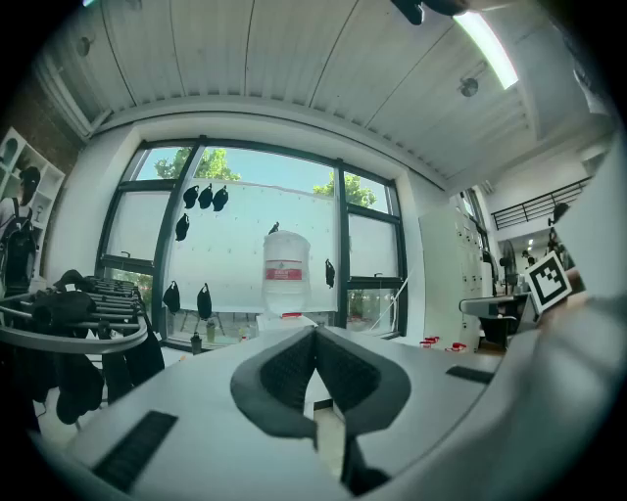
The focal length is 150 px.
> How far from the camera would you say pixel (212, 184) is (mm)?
1296 millimeters.
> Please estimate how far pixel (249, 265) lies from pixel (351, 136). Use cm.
186.3 centimeters.
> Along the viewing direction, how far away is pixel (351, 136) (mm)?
1503 millimeters.
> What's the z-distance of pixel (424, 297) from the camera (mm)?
1423 millimeters.
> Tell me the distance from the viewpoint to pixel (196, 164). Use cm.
126.6 centimeters.
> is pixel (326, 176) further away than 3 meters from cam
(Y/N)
N.
